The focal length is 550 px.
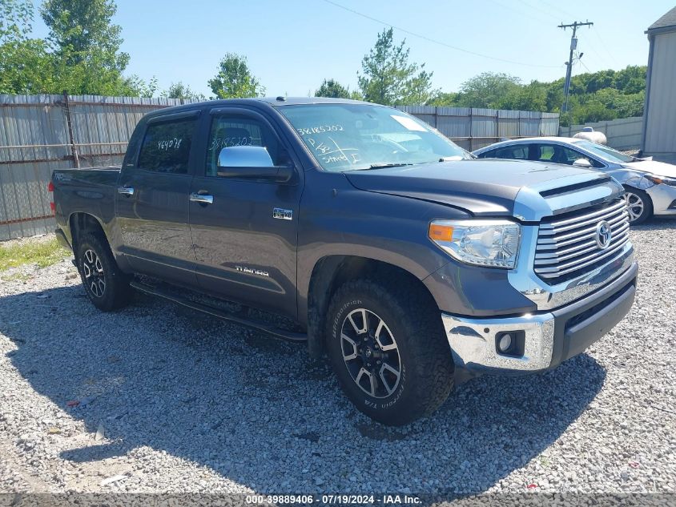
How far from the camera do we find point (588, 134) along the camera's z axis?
62.4ft

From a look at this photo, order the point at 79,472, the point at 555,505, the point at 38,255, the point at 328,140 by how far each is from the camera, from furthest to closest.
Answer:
1. the point at 38,255
2. the point at 328,140
3. the point at 79,472
4. the point at 555,505

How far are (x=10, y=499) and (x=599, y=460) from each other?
311cm

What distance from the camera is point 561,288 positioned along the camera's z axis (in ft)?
9.36

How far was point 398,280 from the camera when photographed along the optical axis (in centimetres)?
316

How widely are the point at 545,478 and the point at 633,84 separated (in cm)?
7209

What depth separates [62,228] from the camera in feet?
20.5

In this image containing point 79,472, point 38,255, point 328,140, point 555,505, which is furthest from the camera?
point 38,255

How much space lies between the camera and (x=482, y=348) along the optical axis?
2.81 metres

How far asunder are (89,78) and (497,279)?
71.9 feet

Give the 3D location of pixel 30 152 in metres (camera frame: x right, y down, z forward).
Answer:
(-5.69, -1.87, 10.18)

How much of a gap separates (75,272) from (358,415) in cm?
581

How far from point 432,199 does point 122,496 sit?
7.39 ft

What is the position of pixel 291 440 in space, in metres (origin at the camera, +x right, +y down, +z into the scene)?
(-0.28, 1.12, 3.30)

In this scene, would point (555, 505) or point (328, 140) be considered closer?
point (555, 505)

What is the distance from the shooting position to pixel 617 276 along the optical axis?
3.40 m

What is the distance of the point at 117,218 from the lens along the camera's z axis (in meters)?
5.27

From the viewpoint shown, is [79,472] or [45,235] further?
[45,235]

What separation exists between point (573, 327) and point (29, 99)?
10419 mm

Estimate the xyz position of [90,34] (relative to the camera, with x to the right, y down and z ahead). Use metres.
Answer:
(-21.64, -19.15, 48.27)

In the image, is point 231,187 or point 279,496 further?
point 231,187

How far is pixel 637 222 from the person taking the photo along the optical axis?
9144 mm

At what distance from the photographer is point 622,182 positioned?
29.4ft
